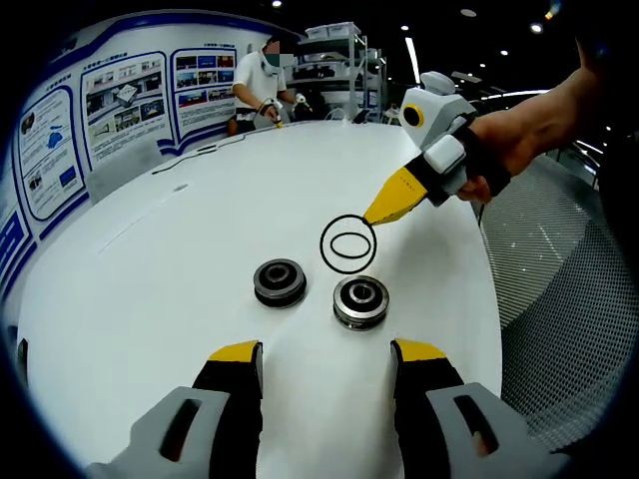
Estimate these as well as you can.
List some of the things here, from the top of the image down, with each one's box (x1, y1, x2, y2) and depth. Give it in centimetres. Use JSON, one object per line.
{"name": "white storage bin", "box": [325, 62, 349, 78], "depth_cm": 183.8}
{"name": "white storage bin", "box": [367, 76, 379, 89], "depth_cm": 271.2}
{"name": "white storage bin", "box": [320, 91, 364, 107], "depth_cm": 217.1}
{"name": "metal pulley wheel", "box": [254, 258, 307, 308], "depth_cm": 15.8}
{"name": "metal pulley wheel", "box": [333, 275, 389, 330], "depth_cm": 14.1}

